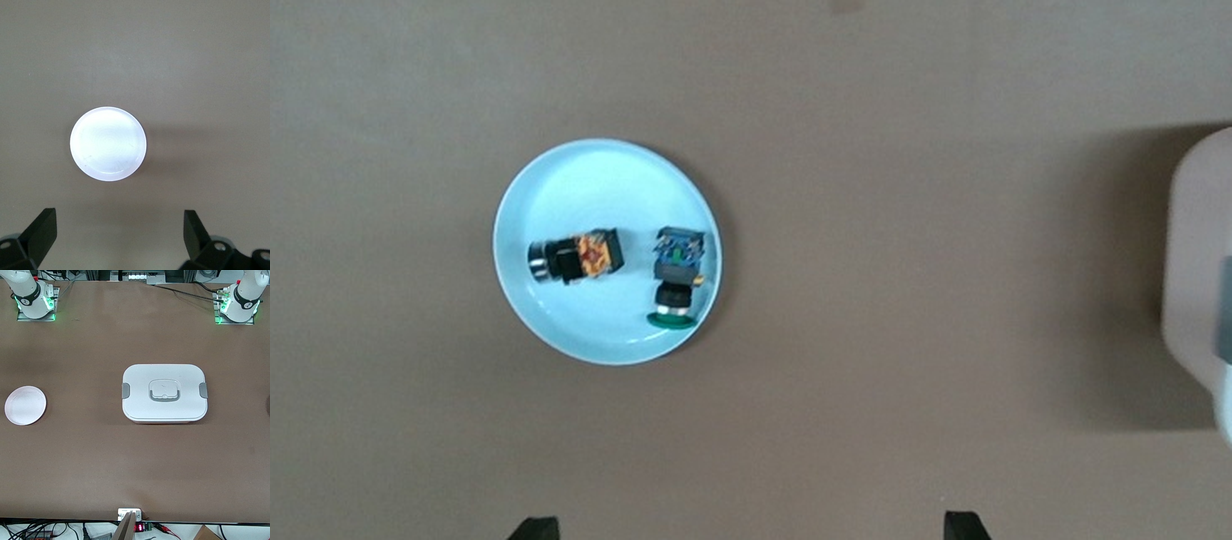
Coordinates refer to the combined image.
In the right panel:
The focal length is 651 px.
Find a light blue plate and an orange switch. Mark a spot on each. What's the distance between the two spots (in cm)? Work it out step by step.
Light blue plate: pixel (593, 181), depth ≈ 51.7 cm
Orange switch: pixel (578, 258), depth ≈ 50.8 cm
Gap in the image plane ≈ 6.2 cm
Depth gap = 51.7 − 50.8 = 0.9 cm
Distance = √(gap in the image plane² + depth gap²) = √(6.2² + 0.9²) = 6.3 cm
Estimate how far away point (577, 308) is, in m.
0.55
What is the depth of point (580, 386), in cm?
56.9
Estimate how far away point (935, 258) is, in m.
0.52
